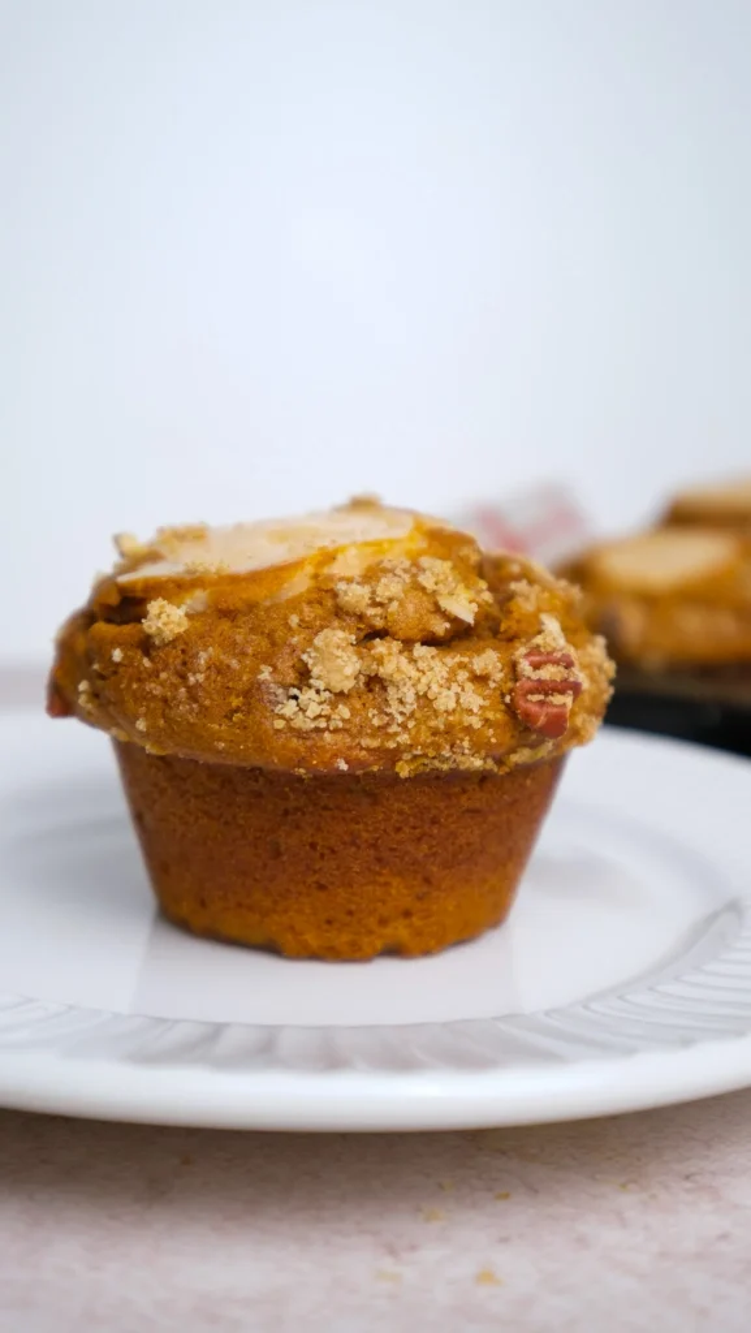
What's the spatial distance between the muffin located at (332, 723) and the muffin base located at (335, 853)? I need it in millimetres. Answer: Around 30 millimetres
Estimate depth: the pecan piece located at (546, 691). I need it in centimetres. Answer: Around 33.6 centimetres
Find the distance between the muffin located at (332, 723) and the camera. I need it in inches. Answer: Around 13.0 inches
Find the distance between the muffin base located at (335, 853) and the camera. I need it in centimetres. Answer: Around 35.1 centimetres
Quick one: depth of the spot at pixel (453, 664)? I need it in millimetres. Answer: Around 334 millimetres
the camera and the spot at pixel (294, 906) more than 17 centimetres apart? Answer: Yep
